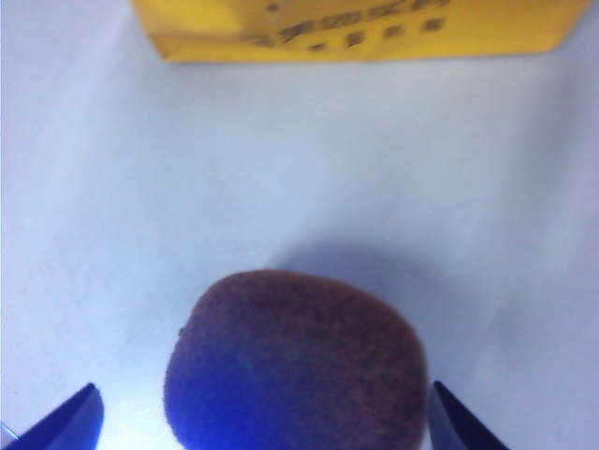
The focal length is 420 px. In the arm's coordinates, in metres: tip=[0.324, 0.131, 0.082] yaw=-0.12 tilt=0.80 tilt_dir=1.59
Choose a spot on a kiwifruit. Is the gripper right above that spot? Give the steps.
Kiwifruit: pixel (294, 361)
Going straight down, the gripper lands at: (269, 387)
Error right in the picture ≈ 0.006 m
Error up in the picture ≈ 0.006 m
Picture right, in the arm's axes = (cos(yaw), sin(yaw)) = (cos(-0.12), sin(-0.12)) = (0.993, -0.120)
Picture up, in the arm's axes = (-sin(yaw), cos(yaw)) = (0.120, 0.993)
Move = error right · picture right + error up · picture up = 0.006 · (0.993, -0.120) + 0.006 · (0.120, 0.993) = (0.007, 0.005) m
New position = tip + move = (0.324, 0.131) + (0.007, 0.005) = (0.331, 0.136) m
Distance to move = √(0.007² + 0.005²) = 0.009 m
Lined up (within 0.02 m)? 0.009 < 0.02, so yes
